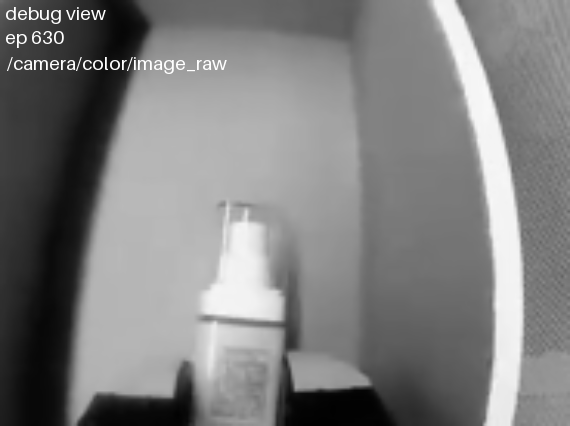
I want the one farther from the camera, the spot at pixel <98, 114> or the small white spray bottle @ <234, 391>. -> The spot at pixel <98, 114> is farther.
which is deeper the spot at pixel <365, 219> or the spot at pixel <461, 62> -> The farther one is the spot at pixel <365, 219>.
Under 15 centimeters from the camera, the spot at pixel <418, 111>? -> yes
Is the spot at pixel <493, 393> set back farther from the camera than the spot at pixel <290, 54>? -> no
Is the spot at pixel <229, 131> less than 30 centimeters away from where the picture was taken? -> yes
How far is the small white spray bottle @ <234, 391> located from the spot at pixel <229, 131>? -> That's roughly 12.1 centimeters.
